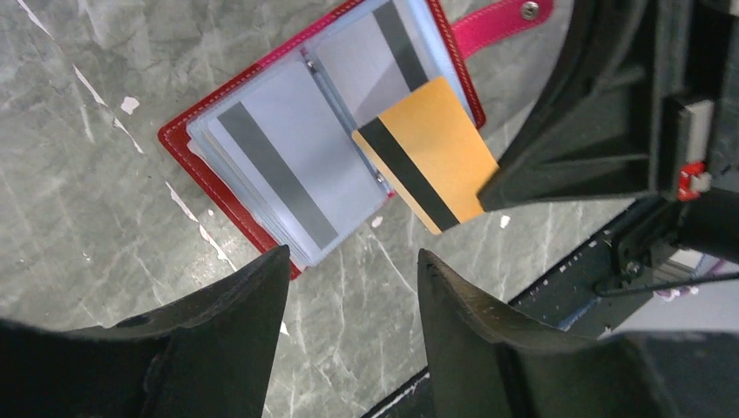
**Question:** Which way, right or left, must a person slide the gold card in this image to put it in line with the gripper?
**Answer:** left

**Question:** Direction to move the red card holder at (x=509, y=16) so it's aligned with the gripper (right/left, image frame)?
**Answer:** left

**Question:** In the image, to move the gold card to the red card holder at (x=509, y=16), is the direction down or up?
**Answer:** up

**Question:** Moving the gripper 40 mm ahead, are its fingertips carried past the gold card?
**Answer:** no

